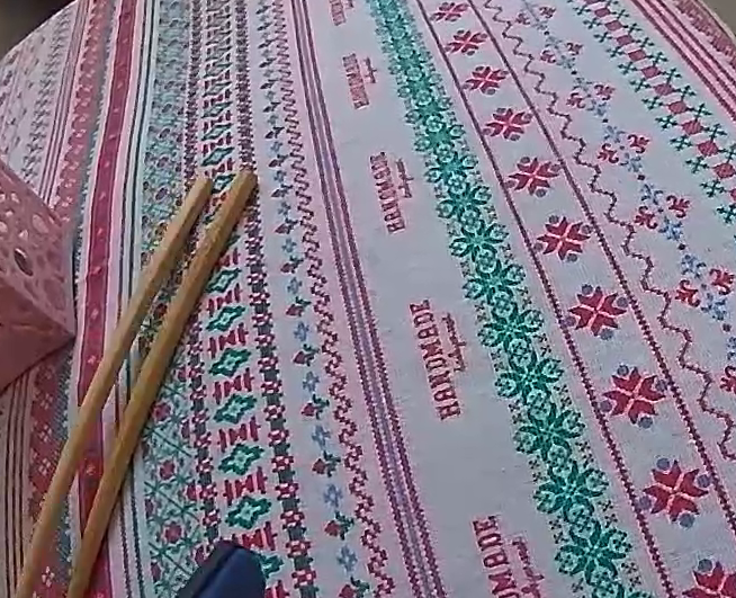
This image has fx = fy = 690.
Give the depth of point (728, 371) relative to the camera. Measure in cm. Leave out the unit. Answer: 16.6
What's the distance to point (644, 533) from the camera position, in cm? Leave out the unit. Answer: 15.4
Camera-wise, point (144, 261) or point (682, 362), which is closer? Answer: point (682, 362)
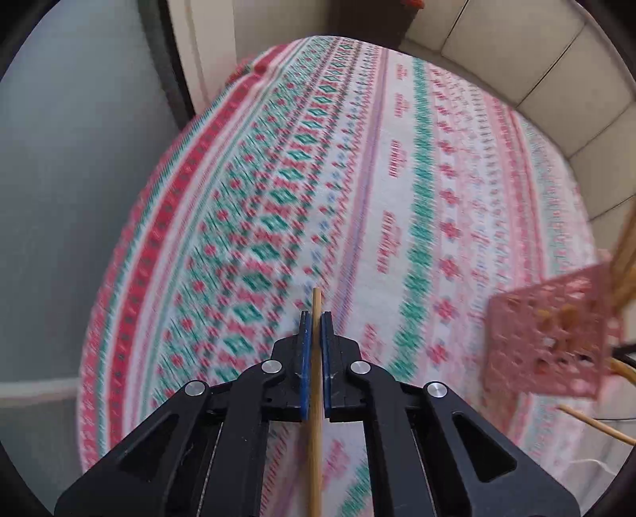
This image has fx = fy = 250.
Give the depth of point (196, 232) relative to the camera. Measure in cm. Leave out the unit. Answer: 12.9
What's the distance to point (152, 90) from the camera position, in cm? Leave out the unit. Answer: 12.5
Camera-wise, point (227, 241) or point (456, 436), which is closer? Answer: point (456, 436)
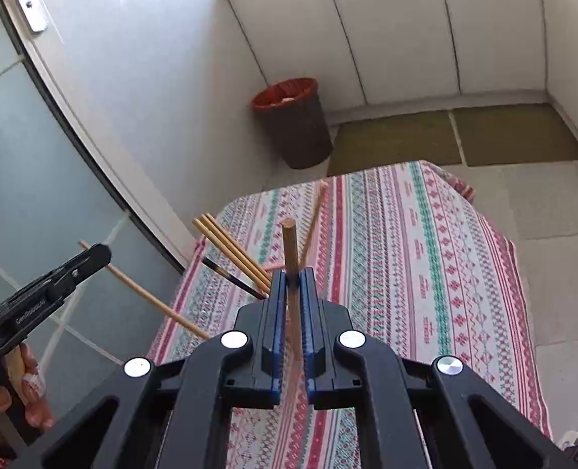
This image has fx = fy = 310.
Give the depth of point (503, 15) relative to the camera. Measure in cm. Leave out the unit. Answer: 70.6
What's the distance to point (451, 263) from the camera position, in cm? Leave out the unit. Answer: 44.2
Camera-wise, point (427, 339) or point (215, 63), which is closer? Answer: point (427, 339)
